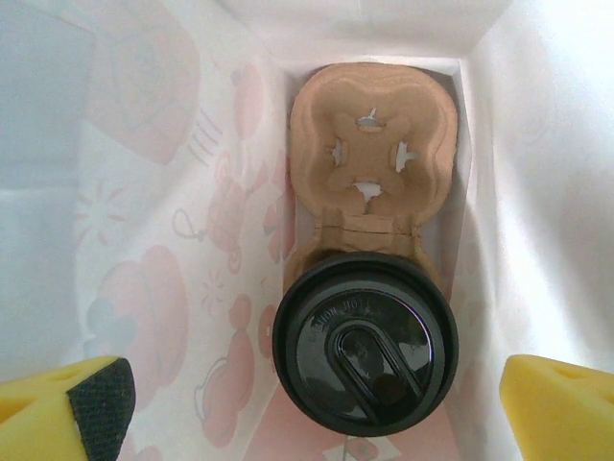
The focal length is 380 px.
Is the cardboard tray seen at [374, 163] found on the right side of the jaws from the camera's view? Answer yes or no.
yes

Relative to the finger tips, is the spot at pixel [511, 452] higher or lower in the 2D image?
lower

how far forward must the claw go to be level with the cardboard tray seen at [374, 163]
0.194 m

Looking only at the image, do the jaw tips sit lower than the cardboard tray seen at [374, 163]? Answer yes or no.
yes

